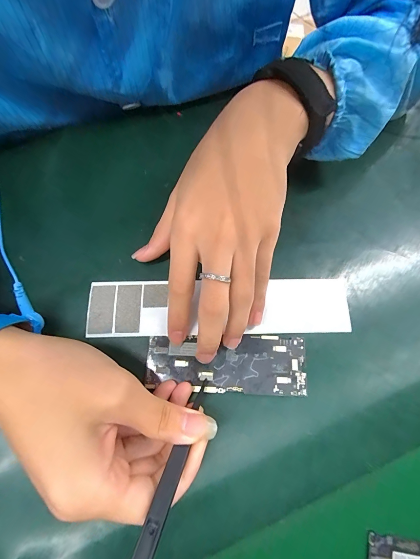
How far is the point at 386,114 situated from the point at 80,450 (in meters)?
0.31

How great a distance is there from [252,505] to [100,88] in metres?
0.36

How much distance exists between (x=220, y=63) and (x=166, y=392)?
30.6 cm

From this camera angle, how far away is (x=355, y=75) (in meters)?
0.20

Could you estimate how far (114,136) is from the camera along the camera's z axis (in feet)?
0.97

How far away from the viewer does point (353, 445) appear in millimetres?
208

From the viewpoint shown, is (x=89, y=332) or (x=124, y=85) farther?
(x=124, y=85)

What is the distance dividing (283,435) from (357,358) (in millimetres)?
87

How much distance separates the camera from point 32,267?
0.24m

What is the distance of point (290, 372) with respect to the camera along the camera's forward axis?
22.0cm

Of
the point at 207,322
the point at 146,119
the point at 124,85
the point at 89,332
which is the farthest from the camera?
the point at 146,119

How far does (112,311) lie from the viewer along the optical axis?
0.755 feet

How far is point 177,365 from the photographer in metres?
0.22

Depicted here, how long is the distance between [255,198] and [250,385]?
5.55 inches

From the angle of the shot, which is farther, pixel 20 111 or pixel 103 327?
pixel 20 111

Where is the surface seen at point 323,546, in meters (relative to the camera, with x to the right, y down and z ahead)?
(0.080, 0.190, 0.198)

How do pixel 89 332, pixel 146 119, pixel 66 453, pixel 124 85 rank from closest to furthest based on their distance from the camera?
pixel 66 453 < pixel 89 332 < pixel 124 85 < pixel 146 119

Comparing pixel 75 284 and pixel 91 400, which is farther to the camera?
pixel 75 284

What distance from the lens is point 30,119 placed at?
0.884ft

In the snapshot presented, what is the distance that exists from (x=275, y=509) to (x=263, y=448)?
0.04 metres

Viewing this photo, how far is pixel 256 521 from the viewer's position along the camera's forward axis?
0.624 feet

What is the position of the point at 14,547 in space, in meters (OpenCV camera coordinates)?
(-0.124, 0.170, 0.177)

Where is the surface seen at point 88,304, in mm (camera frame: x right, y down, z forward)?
(-102, 21, 234)
